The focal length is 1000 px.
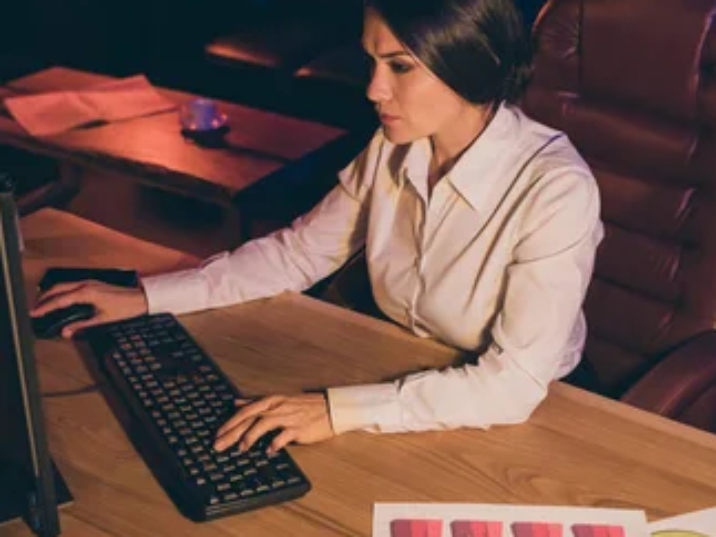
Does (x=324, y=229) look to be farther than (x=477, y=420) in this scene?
Yes

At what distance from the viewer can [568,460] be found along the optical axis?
3.95 feet

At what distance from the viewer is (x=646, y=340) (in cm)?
181

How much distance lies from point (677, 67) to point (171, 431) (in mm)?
1037

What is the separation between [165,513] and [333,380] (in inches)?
12.6

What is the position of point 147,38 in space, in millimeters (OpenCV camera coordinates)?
(-876, -954, 4145)

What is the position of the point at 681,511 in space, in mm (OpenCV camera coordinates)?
(360, 270, 1124)

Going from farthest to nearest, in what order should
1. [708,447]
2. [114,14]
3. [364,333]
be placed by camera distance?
1. [114,14]
2. [364,333]
3. [708,447]

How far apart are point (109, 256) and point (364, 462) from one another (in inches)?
26.7

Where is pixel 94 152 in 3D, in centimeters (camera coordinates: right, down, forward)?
(-66, -29, 248)

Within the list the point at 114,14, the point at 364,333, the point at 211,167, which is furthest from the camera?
the point at 114,14

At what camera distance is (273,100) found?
152 inches

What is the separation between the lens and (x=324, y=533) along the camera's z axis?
3.58ft

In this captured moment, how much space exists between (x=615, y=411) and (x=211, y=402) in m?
0.52

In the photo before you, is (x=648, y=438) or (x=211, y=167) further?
(x=211, y=167)

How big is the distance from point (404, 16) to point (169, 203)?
197 centimetres

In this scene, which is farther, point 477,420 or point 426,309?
point 426,309

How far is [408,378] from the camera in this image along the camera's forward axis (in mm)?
1272

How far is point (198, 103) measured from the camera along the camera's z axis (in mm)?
2618

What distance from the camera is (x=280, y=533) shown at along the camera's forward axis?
42.9 inches

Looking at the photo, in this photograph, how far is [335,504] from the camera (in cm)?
113

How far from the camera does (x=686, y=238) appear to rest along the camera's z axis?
1739mm

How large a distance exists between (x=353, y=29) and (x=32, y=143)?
1.87 metres
